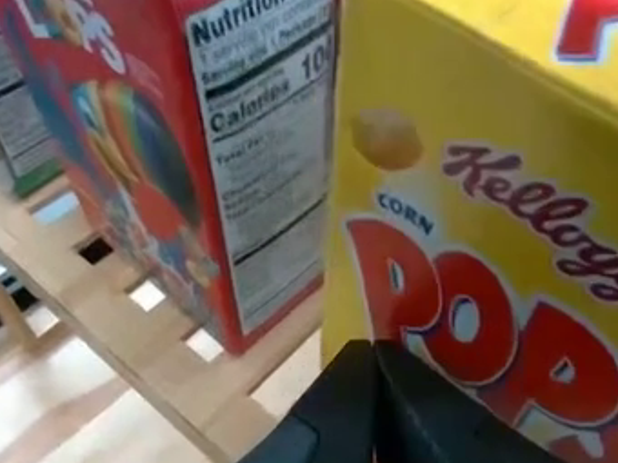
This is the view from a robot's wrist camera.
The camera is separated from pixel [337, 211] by 9.9 centimetres.
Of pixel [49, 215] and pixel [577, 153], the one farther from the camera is pixel [49, 215].
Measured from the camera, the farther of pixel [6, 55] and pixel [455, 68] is pixel [6, 55].
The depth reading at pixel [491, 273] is 8.1 centimetres.
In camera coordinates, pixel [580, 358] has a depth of 7.6 centimetres.
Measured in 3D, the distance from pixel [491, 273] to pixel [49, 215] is 18.3 centimetres.
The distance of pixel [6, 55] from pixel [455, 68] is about 16.3 centimetres.
